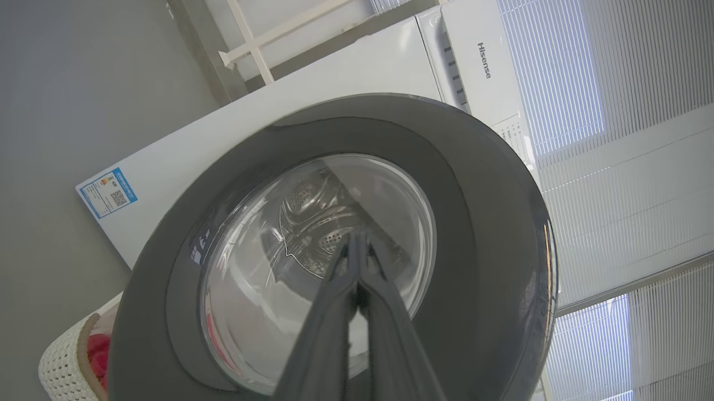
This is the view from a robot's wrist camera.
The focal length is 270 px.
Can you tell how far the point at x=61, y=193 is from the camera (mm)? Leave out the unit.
519
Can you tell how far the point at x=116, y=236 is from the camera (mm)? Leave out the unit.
543
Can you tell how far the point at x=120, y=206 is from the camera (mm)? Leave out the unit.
527
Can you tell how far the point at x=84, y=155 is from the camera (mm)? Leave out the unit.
589
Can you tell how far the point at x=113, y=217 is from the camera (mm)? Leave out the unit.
533
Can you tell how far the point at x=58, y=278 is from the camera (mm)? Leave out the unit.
460
